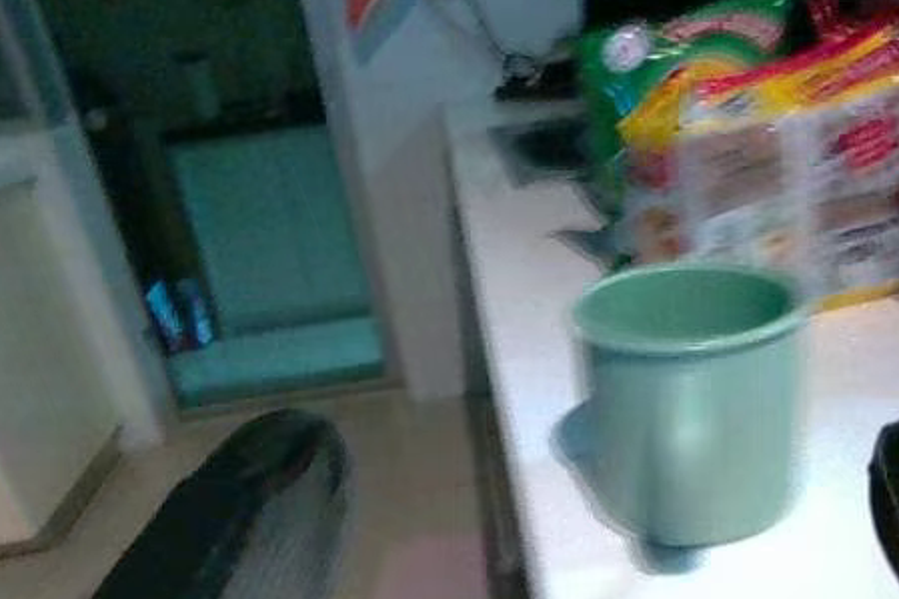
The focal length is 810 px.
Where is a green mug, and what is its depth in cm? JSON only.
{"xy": [691, 345], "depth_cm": 24.2}
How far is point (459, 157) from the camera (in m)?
1.03
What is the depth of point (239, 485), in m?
0.08
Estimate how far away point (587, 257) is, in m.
0.59
